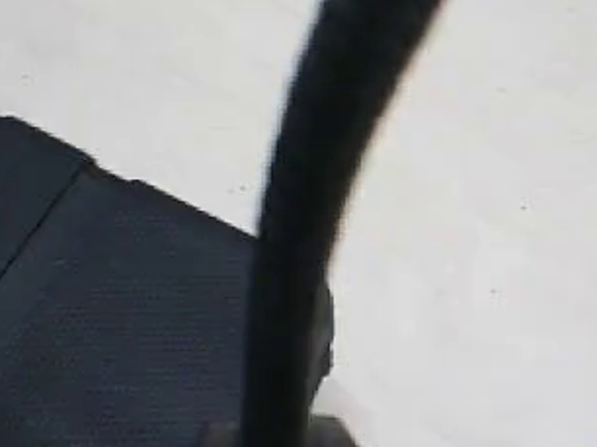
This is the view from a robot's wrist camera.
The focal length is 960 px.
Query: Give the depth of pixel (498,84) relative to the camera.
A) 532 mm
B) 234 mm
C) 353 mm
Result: C
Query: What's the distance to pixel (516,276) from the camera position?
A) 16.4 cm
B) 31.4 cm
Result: B
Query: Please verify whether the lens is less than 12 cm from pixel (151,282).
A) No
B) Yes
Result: A
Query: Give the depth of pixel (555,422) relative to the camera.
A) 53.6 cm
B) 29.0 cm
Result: B
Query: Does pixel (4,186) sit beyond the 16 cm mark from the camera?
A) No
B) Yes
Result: B
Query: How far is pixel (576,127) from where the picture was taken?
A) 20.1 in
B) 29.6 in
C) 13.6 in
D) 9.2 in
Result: C
